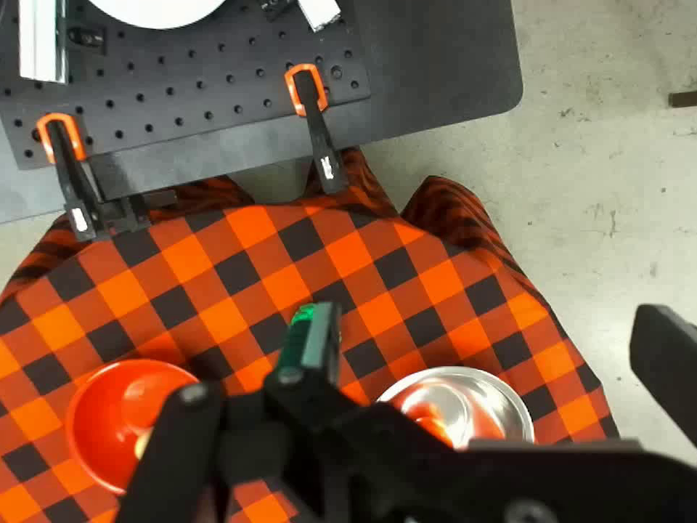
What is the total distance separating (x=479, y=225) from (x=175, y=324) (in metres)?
0.520

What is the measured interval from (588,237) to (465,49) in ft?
3.552

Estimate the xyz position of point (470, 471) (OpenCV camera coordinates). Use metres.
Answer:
(0.019, 0.033, 0.081)

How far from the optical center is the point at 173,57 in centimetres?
44.6

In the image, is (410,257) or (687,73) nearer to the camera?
(410,257)

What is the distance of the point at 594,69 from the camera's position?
1298 mm

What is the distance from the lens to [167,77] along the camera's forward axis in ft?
1.477

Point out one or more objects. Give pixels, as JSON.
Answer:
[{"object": "vegetable", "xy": [303, 313]}]

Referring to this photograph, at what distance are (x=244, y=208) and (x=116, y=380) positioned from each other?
0.240 m

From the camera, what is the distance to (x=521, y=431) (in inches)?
22.73

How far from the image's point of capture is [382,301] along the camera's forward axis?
62.1 centimetres

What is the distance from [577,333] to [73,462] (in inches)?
49.22

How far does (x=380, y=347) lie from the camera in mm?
633

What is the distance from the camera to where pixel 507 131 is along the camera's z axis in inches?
52.17

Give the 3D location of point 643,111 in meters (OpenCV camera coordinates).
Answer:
(0.758, -0.385, 1.322)

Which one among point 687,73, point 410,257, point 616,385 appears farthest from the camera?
point 616,385

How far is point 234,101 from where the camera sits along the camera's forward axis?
45.7cm

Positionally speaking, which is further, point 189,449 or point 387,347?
point 387,347
